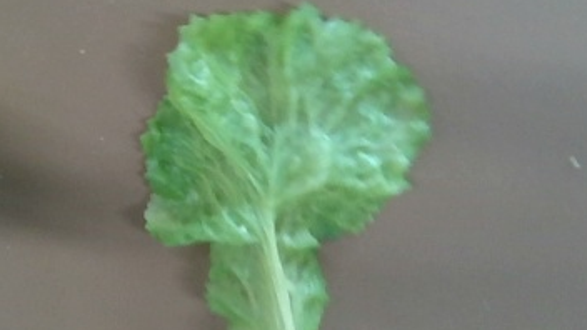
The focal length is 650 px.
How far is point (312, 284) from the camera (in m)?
0.291
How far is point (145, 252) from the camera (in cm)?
30.1
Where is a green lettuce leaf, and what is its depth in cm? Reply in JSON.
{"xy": [289, 125], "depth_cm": 25.8}
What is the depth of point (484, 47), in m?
0.260
